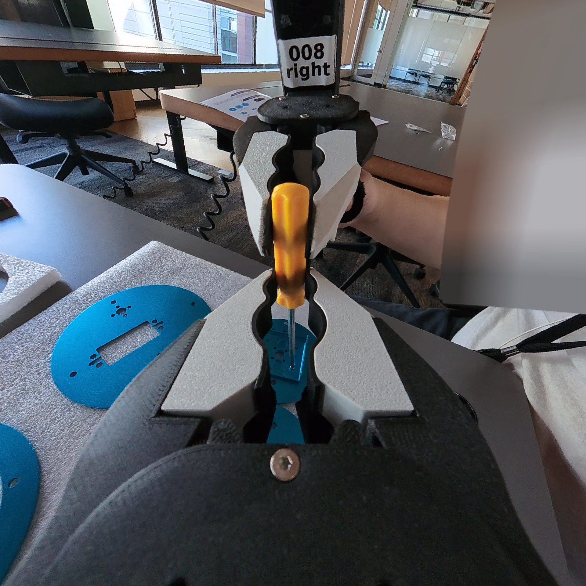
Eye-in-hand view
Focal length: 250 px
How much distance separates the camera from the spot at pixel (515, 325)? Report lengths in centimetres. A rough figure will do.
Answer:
26 centimetres
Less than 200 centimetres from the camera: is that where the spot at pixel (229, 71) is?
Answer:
no
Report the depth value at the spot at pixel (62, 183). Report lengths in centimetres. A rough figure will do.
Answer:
37 centimetres
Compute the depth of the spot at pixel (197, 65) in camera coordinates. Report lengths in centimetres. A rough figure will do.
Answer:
140 centimetres
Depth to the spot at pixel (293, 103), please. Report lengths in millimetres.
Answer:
181 millimetres
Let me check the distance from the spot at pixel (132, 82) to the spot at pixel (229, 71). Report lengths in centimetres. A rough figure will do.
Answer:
410 centimetres
